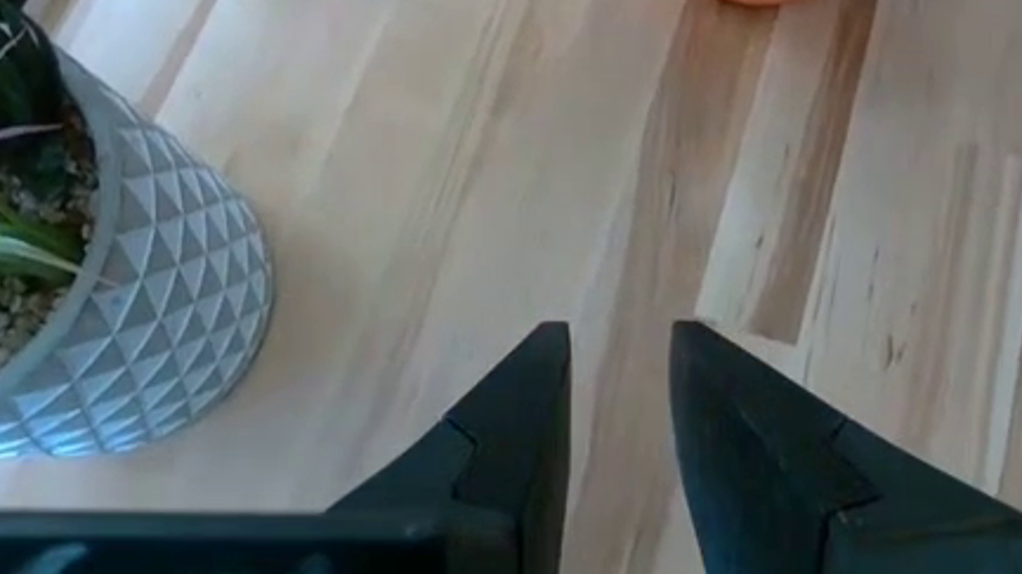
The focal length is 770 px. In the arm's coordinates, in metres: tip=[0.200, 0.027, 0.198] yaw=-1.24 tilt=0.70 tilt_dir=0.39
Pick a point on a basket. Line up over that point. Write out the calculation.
Basket: pixel (12, 244)
Where the gripper would land: (612, 454)
Offset right in the picture ≈ -0.136 m
Offset up in the picture ≈ 0.035 m
Picture right, in the arm's axes = (cos(yaw), sin(yaw)) = (cos(-1.24), sin(-1.24)) = (0.325, -0.946)
Picture up, in the arm's axes = (-sin(yaw), cos(yaw)) = (0.946, 0.325)
Move = offset right * picture right + offset up * picture up = -0.136 * (0.325, -0.946) + 0.035 * (0.946, 0.325) = (-0.011, 0.140) m
Target = tip + move = (0.200, 0.027) + (-0.011, 0.140) = (0.189, 0.167) m
Distance to move = sqrt((-0.011)^2 + 0.140^2) = 0.140 m
Lined up to begin with (within 0.02 m)? 0.140 >= 0.02, so no
